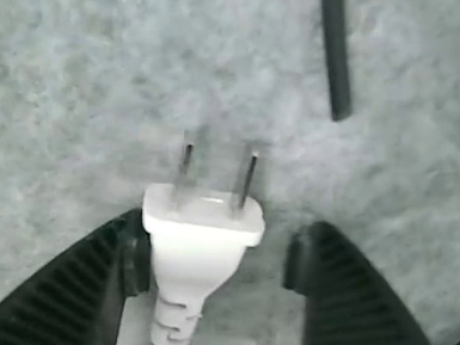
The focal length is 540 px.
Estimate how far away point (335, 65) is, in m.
0.103
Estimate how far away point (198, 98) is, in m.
0.108
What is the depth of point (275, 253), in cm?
12.5
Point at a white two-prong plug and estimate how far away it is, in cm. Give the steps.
Pixel: (201, 230)
Opposite edges: (152, 250), (258, 242)
Size in the image = √((258 - 152)² + (250 - 242)²) = 106 px
True size ≈ 2.3 cm
Distance = focal length × true size / size in the image = 540 × 2.3 / 106 = 11.7 cm
